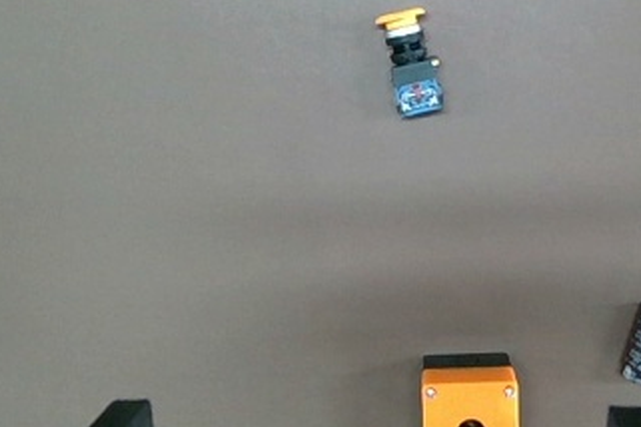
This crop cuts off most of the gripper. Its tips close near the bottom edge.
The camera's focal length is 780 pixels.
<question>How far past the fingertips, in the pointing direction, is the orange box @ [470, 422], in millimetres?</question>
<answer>roughly 401 mm</answer>
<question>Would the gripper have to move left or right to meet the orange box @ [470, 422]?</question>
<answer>right</answer>
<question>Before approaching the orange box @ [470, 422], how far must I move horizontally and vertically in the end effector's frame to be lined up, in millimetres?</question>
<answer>39 mm to the right; 199 mm down</answer>
